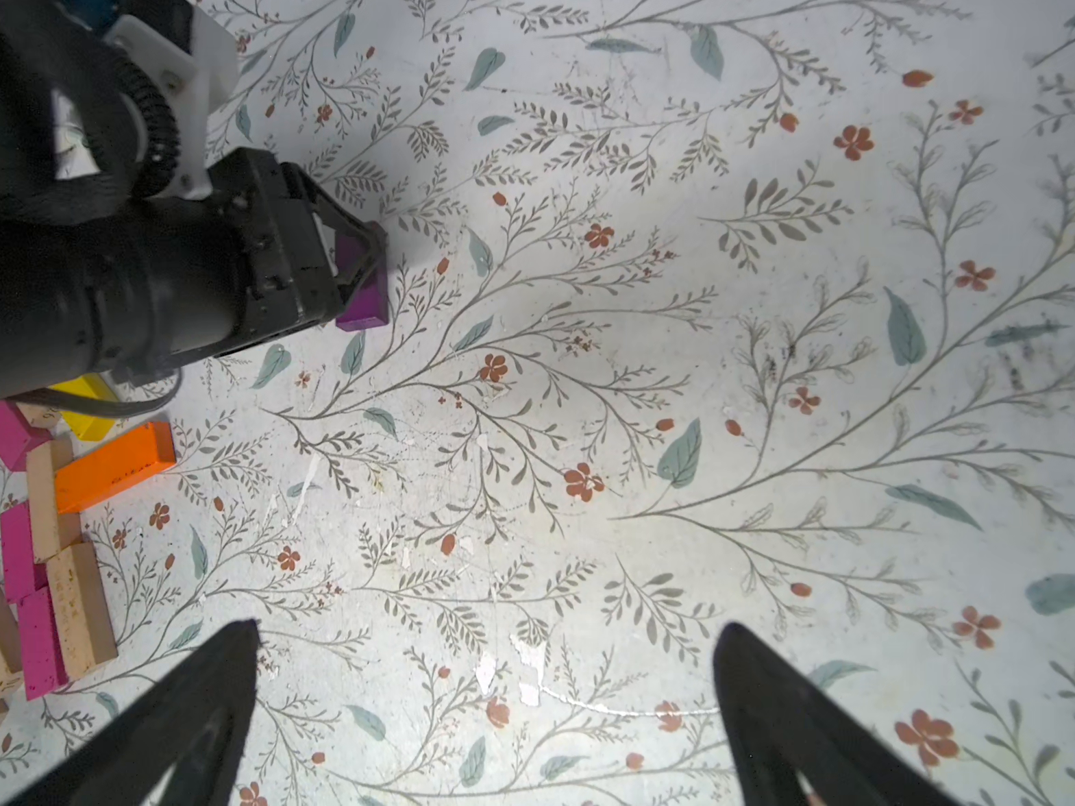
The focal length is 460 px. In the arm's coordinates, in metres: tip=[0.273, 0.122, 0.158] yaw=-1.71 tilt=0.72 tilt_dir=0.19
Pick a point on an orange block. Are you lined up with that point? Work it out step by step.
Orange block: pixel (136, 456)
Spot straight below the gripper: (570, 558)
Gap right in the picture ≈ -0.280 m
Gap up in the picture ≈ 0.051 m
Picture right, in the arm's axes = (cos(yaw), sin(yaw)) = (cos(-1.71), sin(-1.71)) = (-0.139, -0.990)
Picture up, in the arm's axes = (-sin(yaw), cos(yaw)) = (0.990, -0.139)
Move = gap right × picture right + gap up × picture up = -0.280 × (-0.139, -0.990) + 0.051 × (0.990, -0.139) = (0.089, 0.270) m
Target = tip + move = (0.273, 0.122) + (0.089, 0.270) = (0.362, 0.392) m
Length of the move = √(0.089² + 0.270²) = 0.284 m
Lined up (within 0.02 m)? 0.284 ≥ 0.02, so no
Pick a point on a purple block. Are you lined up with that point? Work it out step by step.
Purple block: pixel (22, 573)
Spot straight below the gripper: (570, 558)
Gap right in the picture ≈ -0.369 m
Gap up in the picture ≈ -0.022 m
Picture right, in the arm's axes = (cos(yaw), sin(yaw)) = (cos(-1.71), sin(-1.71)) = (-0.139, -0.990)
Picture up, in the arm's axes = (-sin(yaw), cos(yaw)) = (0.990, -0.139)
Move = gap right × picture right + gap up × picture up = -0.369 × (-0.139, -0.990) + (-0.022) × (0.990, -0.139) = (0.030, 0.368) m
Target = tip + move = (0.273, 0.122) + (0.030, 0.368) = (0.303, 0.490) m
Length of the move = √(0.030² + 0.368²) = 0.369 m
Lined up (within 0.02 m)? 0.369 ≥ 0.02, so no
